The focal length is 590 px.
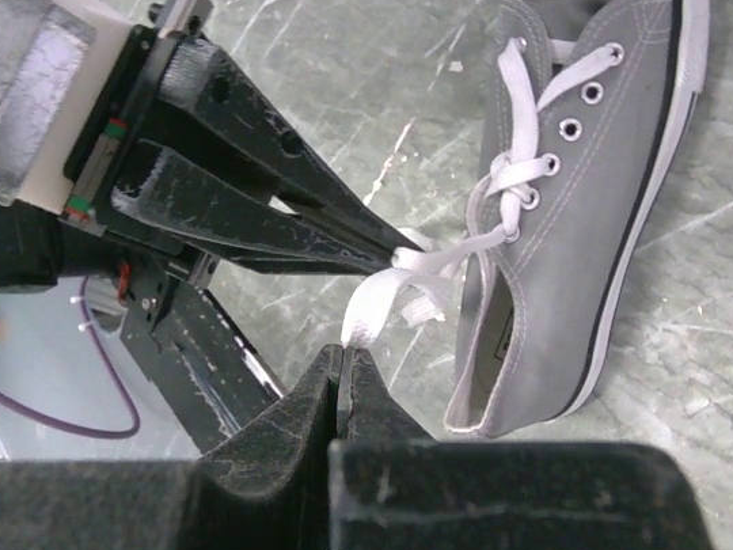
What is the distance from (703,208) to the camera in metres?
0.26

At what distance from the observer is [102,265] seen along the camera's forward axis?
0.54m

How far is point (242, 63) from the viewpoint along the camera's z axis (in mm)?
445

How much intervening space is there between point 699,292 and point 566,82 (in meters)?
0.11

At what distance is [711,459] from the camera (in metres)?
0.26

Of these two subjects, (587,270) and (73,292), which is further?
(73,292)

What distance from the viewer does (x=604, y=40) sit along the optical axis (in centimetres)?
23.6

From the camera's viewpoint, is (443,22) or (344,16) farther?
(344,16)

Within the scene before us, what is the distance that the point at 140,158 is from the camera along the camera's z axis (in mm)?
165

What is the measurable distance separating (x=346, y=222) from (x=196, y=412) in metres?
0.35

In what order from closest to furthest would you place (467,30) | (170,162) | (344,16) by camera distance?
(170,162), (467,30), (344,16)

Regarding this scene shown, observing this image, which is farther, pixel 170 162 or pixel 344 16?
pixel 344 16

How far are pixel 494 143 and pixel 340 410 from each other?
0.21 m

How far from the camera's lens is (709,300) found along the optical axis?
0.26m

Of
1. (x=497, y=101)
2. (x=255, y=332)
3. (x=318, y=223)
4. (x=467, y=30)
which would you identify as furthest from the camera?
(x=255, y=332)

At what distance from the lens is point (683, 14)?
23.3cm

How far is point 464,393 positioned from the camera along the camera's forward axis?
264mm

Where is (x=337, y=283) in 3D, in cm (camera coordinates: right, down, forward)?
(-2.0, 0.6, 39.9)

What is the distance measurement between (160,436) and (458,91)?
0.42 m

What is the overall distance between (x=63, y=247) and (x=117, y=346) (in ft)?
0.41

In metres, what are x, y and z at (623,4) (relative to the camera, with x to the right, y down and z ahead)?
(0.102, -0.107, 0.233)

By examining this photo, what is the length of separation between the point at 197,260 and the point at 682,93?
0.692 feet

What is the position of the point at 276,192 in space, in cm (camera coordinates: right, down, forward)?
(-3.1, -2.9, 20.5)
